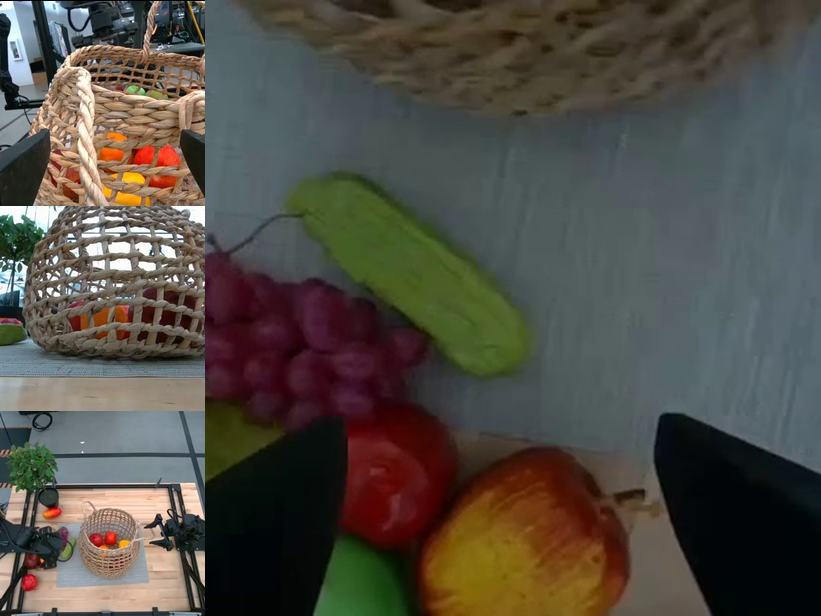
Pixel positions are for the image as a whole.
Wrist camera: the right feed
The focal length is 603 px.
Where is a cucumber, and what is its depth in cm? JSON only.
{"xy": [410, 273], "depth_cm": 25.3}
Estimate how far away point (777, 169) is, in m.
0.27
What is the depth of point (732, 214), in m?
0.27
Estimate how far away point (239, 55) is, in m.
0.28
